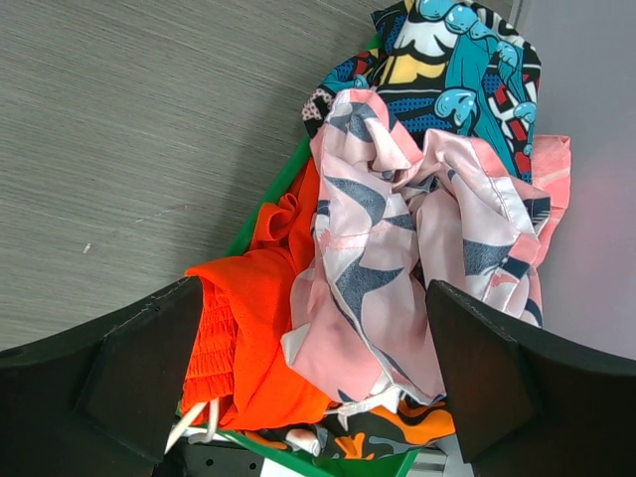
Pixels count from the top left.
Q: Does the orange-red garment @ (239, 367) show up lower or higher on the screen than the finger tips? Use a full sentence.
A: The orange-red garment @ (239, 367) is lower in the photo.
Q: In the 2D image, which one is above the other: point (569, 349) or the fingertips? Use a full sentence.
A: The fingertips appear above point (569, 349) in the 2D image.
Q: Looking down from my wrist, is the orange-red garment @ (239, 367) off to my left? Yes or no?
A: yes
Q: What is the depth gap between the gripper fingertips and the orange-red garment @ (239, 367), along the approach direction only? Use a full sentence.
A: The forward offset of the orange-red garment @ (239, 367) from the gripper's fingertips along the gripper's axis is 15 millimetres.
